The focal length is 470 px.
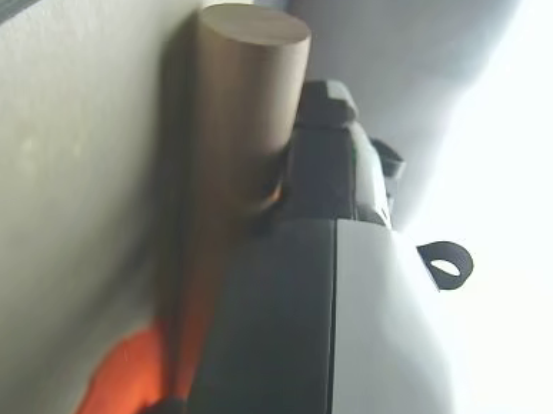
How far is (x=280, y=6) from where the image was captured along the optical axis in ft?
0.75

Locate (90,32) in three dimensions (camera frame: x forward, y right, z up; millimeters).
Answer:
(76, -30, 28)

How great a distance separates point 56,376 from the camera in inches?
3.71

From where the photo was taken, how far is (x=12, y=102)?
0.206ft

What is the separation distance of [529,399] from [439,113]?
1.047 feet

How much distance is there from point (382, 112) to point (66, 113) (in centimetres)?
21.8

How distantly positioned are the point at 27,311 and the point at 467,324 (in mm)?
373

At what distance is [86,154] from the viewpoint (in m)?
0.09

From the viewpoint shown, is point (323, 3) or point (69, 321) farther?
point (323, 3)

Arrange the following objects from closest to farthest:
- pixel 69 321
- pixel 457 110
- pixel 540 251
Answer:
pixel 69 321, pixel 457 110, pixel 540 251

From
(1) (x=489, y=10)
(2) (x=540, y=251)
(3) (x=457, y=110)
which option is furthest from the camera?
(2) (x=540, y=251)

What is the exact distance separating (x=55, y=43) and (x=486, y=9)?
0.21 meters

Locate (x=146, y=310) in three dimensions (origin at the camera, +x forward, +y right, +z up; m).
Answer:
(0.138, -0.040, -0.032)

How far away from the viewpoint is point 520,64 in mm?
246

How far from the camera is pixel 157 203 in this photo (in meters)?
0.12

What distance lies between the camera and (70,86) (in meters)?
0.07

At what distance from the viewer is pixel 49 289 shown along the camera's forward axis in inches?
3.27

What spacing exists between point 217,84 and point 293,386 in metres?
0.06

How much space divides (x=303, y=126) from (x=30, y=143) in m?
0.06

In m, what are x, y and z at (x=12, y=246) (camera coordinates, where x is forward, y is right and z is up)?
(0.070, -0.042, -0.006)

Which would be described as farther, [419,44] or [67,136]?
[419,44]

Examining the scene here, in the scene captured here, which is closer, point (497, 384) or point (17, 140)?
point (17, 140)

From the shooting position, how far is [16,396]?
81mm
